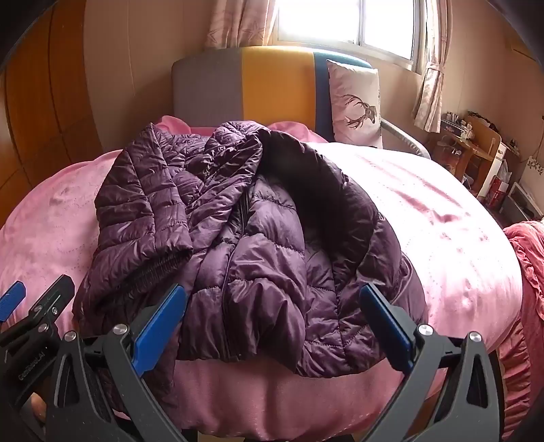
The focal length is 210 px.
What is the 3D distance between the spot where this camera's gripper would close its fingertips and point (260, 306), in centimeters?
2.3

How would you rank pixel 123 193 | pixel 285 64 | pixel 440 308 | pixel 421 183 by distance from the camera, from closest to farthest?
pixel 440 308 → pixel 123 193 → pixel 421 183 → pixel 285 64

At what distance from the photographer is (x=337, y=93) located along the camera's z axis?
0.868 metres

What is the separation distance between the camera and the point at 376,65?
1.028 m

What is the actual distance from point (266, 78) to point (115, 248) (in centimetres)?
105.3

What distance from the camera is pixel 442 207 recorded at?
1.229 feet

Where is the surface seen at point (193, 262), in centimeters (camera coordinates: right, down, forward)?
(-6.6, 2.9, 17.0)

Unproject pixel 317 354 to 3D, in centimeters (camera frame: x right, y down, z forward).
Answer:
(3.8, 10.5, 14.9)

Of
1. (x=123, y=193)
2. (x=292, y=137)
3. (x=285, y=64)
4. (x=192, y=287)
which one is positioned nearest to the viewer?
(x=192, y=287)

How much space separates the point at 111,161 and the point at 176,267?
0.579 meters

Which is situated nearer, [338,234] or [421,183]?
[338,234]

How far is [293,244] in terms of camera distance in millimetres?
208

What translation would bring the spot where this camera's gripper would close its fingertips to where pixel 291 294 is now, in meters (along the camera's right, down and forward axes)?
(0.015, 0.016, 0.033)

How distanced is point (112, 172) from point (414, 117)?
1914 mm

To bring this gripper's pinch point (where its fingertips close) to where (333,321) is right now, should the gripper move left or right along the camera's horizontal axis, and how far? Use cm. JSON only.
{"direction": "right", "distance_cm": 5.5}

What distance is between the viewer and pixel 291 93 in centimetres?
91.9

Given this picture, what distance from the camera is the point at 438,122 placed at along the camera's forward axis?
1081 millimetres

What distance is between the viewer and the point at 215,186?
0.266m

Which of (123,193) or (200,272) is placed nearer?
(200,272)

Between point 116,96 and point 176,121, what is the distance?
73.6cm

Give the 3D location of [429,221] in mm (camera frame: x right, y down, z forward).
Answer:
(318, -13, 337)

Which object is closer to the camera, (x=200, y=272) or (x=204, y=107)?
(x=200, y=272)

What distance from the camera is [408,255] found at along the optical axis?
0.888 feet

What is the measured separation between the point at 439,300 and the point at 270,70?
1124mm

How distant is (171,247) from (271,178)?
183mm

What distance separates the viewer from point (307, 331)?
0.546 ft

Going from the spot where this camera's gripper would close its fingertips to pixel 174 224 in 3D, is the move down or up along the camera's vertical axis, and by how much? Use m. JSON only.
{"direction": "up", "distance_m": 0.040}
